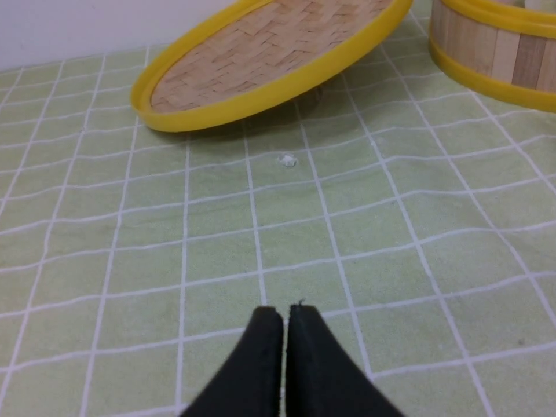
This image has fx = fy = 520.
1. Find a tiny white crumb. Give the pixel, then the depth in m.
(286,161), 0.40 metres
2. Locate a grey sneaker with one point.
Not in the image.
